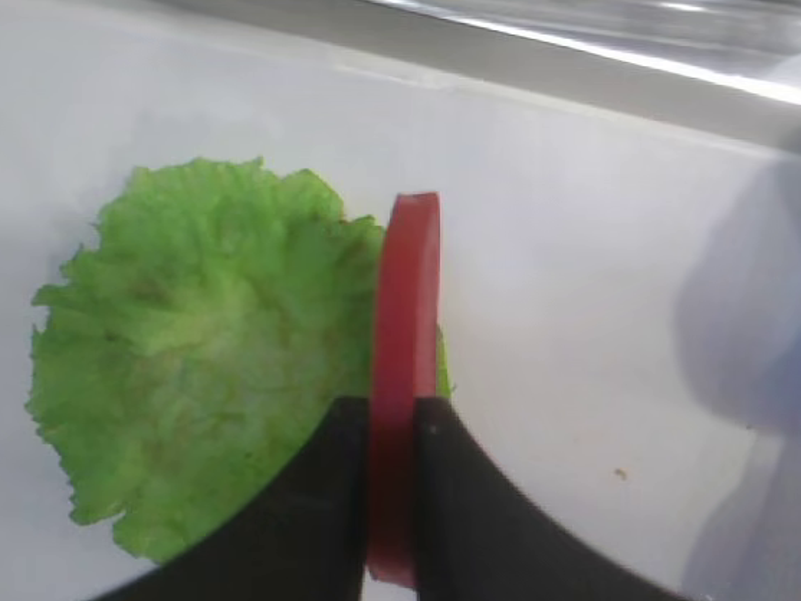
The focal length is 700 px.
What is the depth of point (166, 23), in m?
0.213
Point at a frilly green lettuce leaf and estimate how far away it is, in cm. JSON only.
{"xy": [204, 401], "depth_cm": 22.9}
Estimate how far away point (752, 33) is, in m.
0.199
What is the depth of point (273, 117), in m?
0.213
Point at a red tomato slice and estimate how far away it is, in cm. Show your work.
Position in the image: (407, 286)
Edge pixels: (393, 582), (414, 194)
Size in the image = sqrt((414 - 393)**2 + (582 - 194)**2) = 389 px
Actual size ~ 6.9 cm
Depth = focal length * actual size / size in the image = 700 * 6.9 / 389 = 12.4 cm
